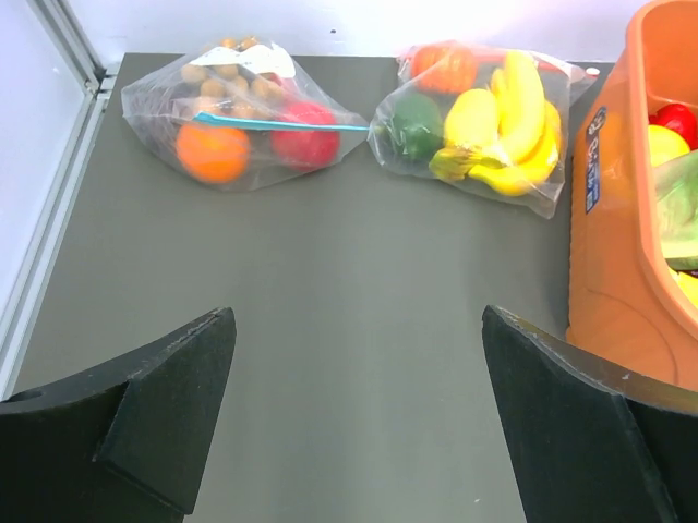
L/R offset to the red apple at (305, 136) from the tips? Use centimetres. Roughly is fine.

Approximately 5 cm to the left.

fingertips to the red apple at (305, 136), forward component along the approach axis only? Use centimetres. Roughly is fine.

Something like 30 cm.

